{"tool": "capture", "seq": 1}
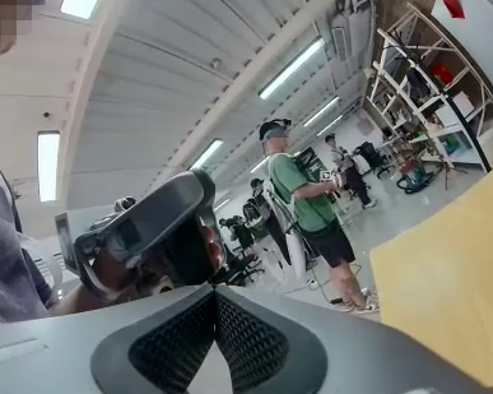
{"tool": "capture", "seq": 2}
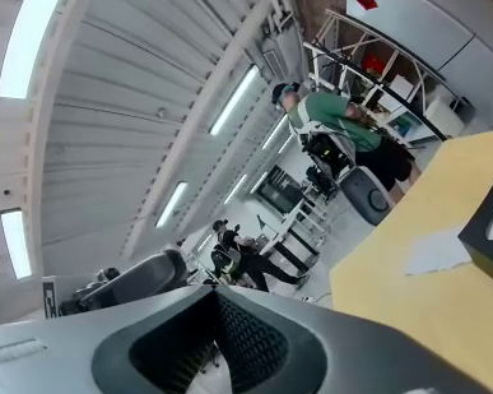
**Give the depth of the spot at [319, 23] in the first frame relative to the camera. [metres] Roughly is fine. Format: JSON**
{"estimate_m": 2.3}

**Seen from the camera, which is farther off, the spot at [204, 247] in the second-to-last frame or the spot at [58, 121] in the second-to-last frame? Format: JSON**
{"estimate": "spot at [58, 121] in the second-to-last frame"}

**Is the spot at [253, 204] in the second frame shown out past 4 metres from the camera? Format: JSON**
{"estimate": true}

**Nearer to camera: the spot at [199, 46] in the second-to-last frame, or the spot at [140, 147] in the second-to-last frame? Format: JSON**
{"estimate": "spot at [199, 46] in the second-to-last frame"}

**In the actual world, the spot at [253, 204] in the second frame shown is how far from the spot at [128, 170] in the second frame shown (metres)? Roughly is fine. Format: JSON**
{"estimate_m": 3.3}

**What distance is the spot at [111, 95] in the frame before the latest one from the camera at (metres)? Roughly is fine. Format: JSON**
{"estimate_m": 1.6}

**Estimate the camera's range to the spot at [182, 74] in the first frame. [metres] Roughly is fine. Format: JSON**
{"estimate_m": 1.9}

